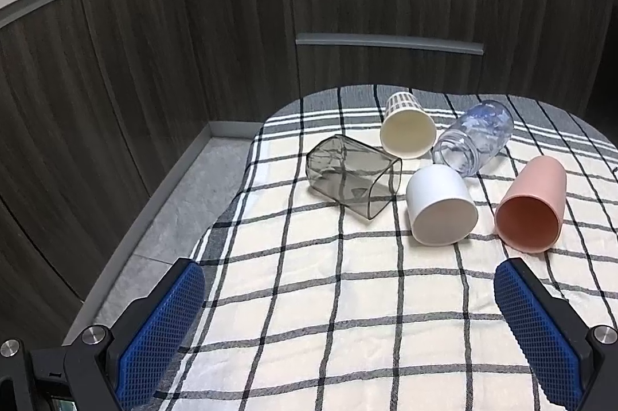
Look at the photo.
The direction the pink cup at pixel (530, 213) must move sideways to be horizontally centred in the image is left.
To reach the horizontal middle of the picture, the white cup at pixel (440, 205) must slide left.
